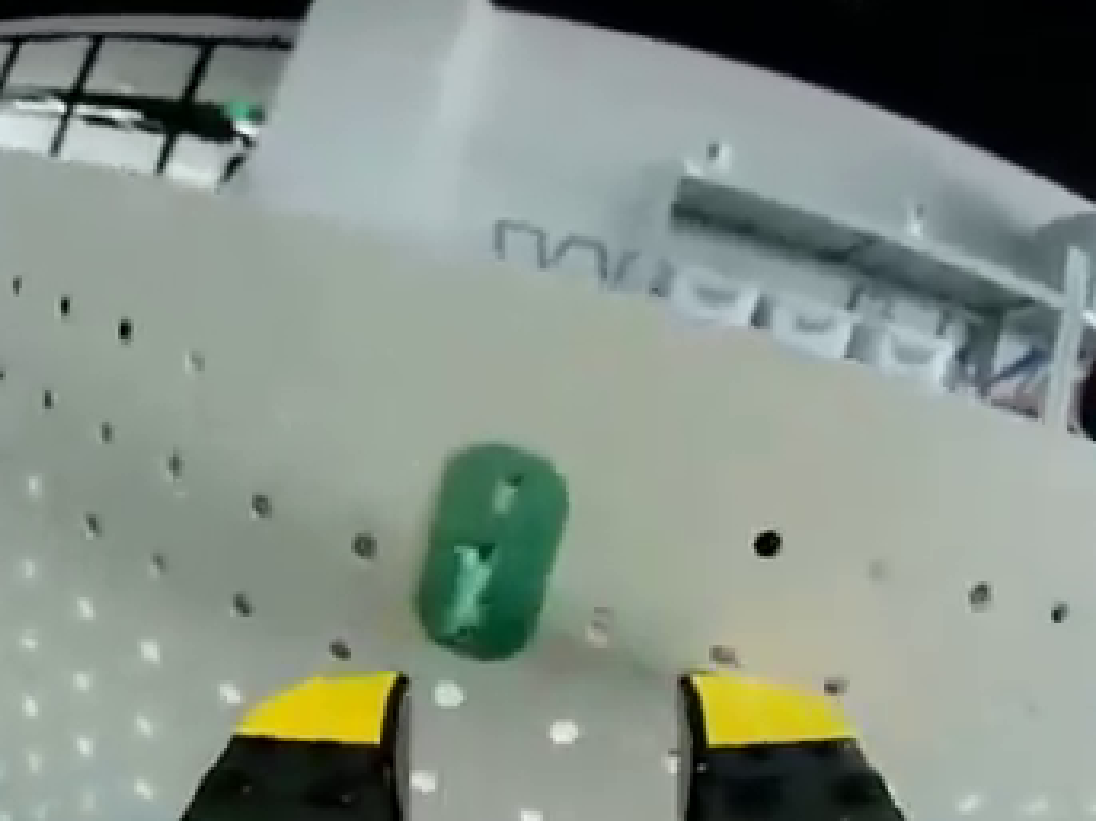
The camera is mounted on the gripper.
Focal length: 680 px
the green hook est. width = 1.0 inches.
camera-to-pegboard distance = 5.7 inches.
